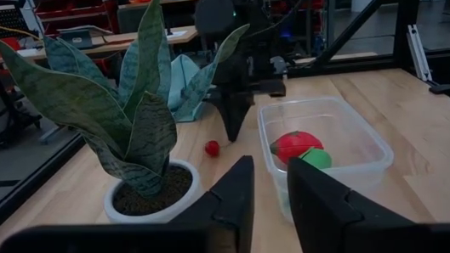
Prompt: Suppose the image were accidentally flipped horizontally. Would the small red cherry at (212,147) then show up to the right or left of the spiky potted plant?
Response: left

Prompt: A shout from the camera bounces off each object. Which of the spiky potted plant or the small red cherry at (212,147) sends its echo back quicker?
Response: the spiky potted plant

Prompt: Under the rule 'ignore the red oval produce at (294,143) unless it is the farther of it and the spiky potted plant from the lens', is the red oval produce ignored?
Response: no

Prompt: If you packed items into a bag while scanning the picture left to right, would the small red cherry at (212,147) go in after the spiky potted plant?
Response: yes

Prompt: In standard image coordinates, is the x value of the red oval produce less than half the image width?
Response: no

